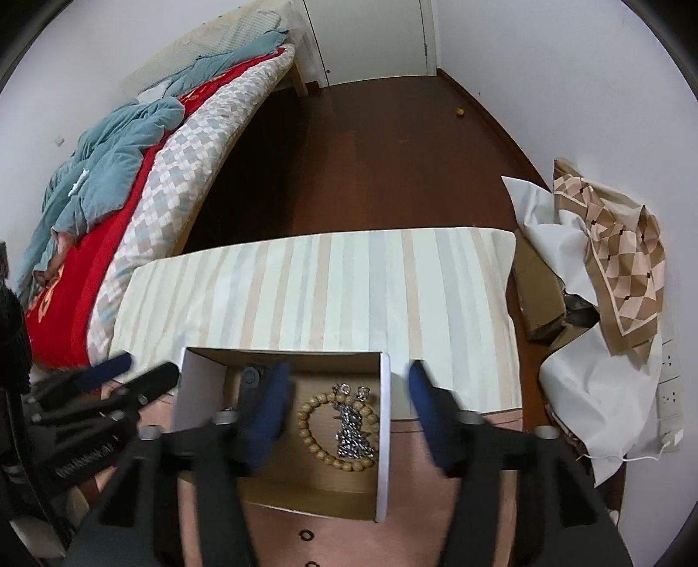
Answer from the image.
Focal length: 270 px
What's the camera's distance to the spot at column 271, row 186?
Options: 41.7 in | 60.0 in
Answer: 41.7 in
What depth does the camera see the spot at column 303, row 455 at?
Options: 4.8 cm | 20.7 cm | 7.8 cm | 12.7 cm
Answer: 20.7 cm
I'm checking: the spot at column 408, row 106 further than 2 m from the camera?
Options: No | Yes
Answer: No
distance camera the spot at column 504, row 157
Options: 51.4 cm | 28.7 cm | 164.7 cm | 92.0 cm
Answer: 92.0 cm
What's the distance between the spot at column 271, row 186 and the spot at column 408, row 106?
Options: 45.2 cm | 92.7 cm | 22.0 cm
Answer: 92.7 cm
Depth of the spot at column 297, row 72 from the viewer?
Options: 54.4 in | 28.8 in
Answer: 54.4 in
